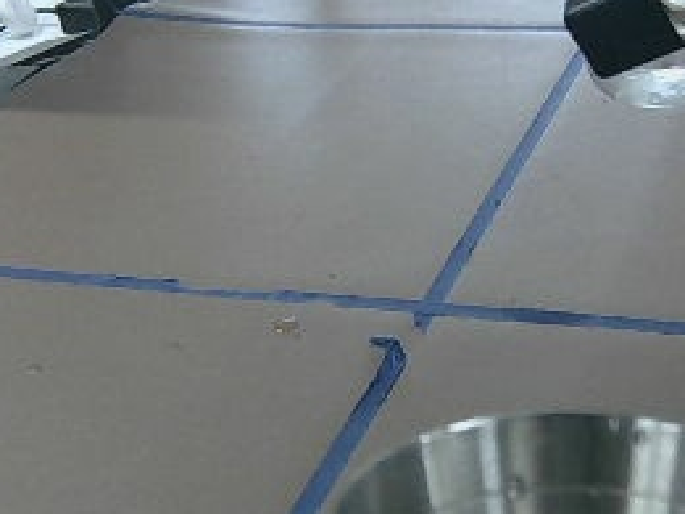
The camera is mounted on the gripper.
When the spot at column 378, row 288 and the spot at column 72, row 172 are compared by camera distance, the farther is the spot at column 72, row 172.
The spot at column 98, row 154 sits 792 millimetres from the camera.
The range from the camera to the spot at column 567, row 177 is 675 millimetres.
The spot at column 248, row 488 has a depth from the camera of 470 millimetres.
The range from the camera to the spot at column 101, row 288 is 630 millimetres.
